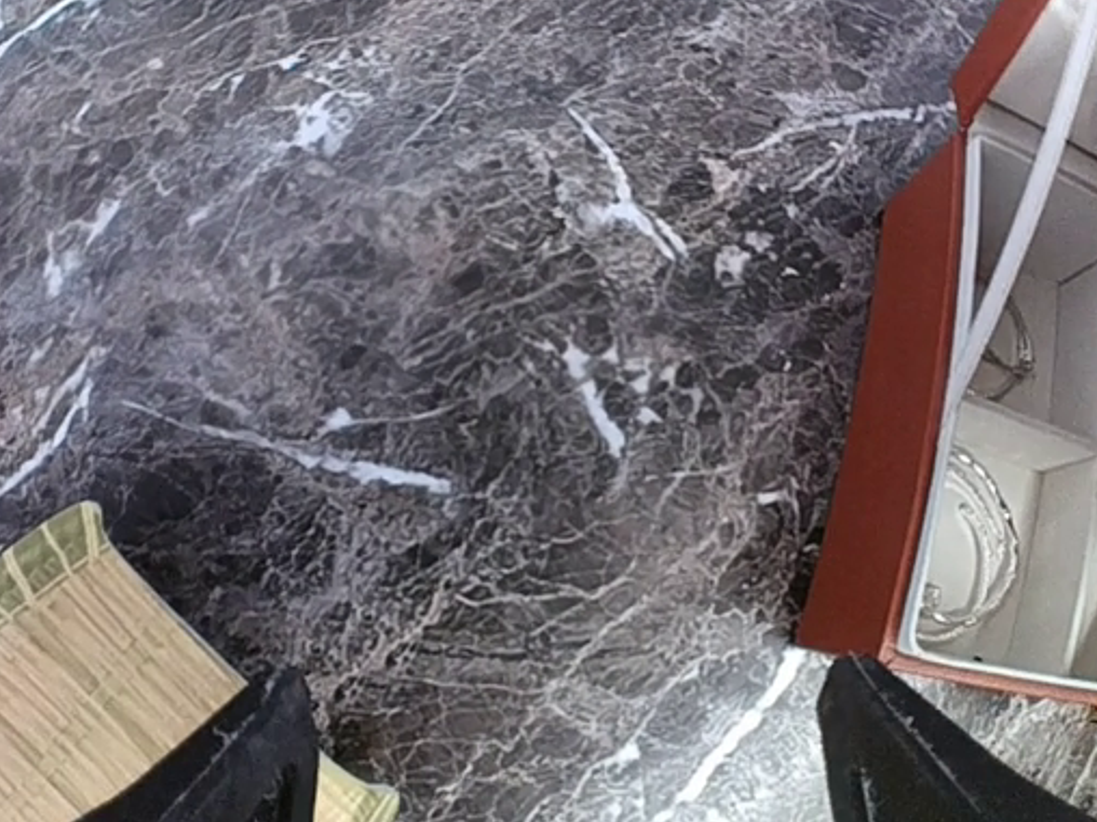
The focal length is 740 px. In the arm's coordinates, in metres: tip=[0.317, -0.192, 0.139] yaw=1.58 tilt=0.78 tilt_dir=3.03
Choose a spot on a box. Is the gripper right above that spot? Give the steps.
Box: at (892, 421)
Where the gripper would land: (522, 640)
Offset right in the image ≈ 0.109 m
Offset up in the image ≈ 0.059 m
Image right, in the arm's axes = (cos(yaw), sin(yaw)) = (cos(1.58), sin(1.58)) = (-0.009, 1.000)
Image up, in the arm's axes = (-sin(yaw), cos(yaw)) = (-1.000, -0.009)
Move = offset right · image right + offset up · image up = 0.109 · (-0.009, 1.000) + 0.059 · (-1.000, -0.009) = (-0.060, 0.108) m
New position = tip + move = (0.317, -0.192) + (-0.060, 0.108) = (0.257, -0.084) m
Distance to move = √((-0.060)² + 0.108²) = 0.124 m
Lined up (within 0.02 m)? 0.124 ≥ 0.02, so no
